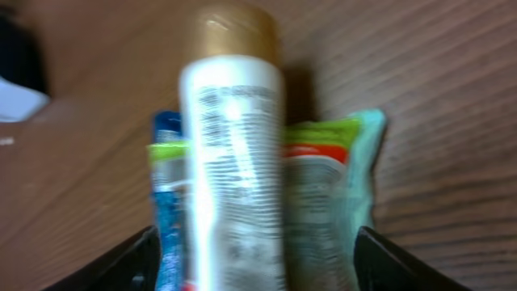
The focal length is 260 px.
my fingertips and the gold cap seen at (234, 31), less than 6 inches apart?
yes
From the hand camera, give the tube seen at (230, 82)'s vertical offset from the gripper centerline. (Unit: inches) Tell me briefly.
Just 1.9 inches up.
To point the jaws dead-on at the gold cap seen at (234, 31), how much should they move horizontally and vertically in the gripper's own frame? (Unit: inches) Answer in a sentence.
Move 0.4 inches to the left and 2.7 inches up.
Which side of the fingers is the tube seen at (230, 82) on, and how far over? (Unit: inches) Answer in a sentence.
I'd say 0.4 inches to the left.
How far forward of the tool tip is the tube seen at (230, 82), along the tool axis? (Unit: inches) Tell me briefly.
Approximately 1.7 inches.
